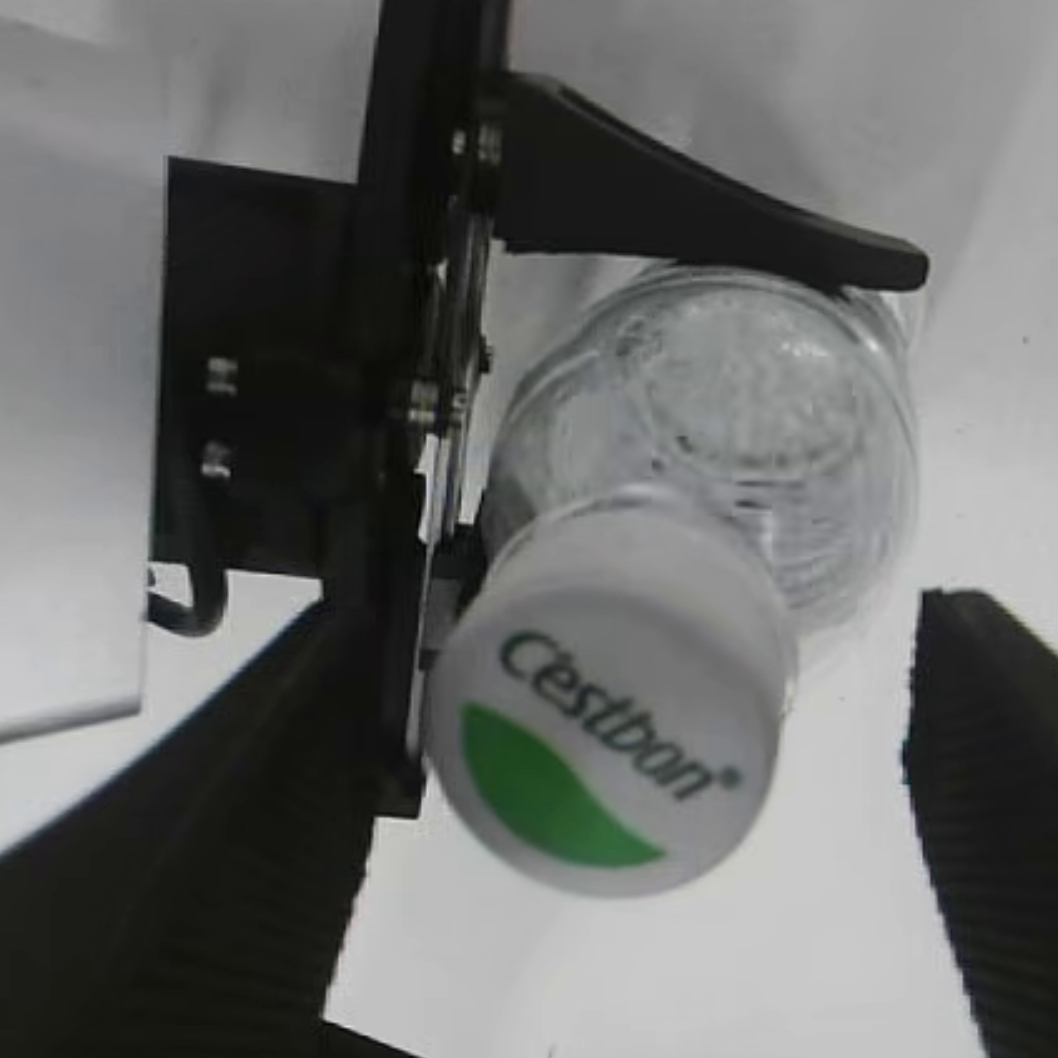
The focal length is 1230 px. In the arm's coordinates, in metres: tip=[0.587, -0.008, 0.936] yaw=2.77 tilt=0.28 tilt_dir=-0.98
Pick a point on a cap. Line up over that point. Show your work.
Cap: at (607, 735)
Spot straight below the gripper: (646, 688)
Offset right in the picture ≈ 0.002 m
Offset up in the picture ≈ 0.007 m, after correcting for the viewing angle (in raw pixels, the point is below the landing spot)
Picture right, in the arm's axes = (cos(yaw), sin(yaw)) = (cos(2.77), sin(2.77)) = (-0.932, 0.363)
Picture up, in the arm's axes = (-sin(yaw), cos(yaw)) = (-0.363, -0.932)
Move = offset right × picture right + offset up × picture up = 0.002 × (-0.932, 0.363) + 0.007 × (-0.363, -0.932) = (-0.004, -0.006) m
Target = tip + move = (0.587, -0.008) + (-0.004, -0.006) = (0.583, -0.014) m
Length of the move = √((-0.004)² + (-0.006)²) = 0.007 m
Lined up to begin with (within 0.02 m)? 0.007 < 0.02, so yes
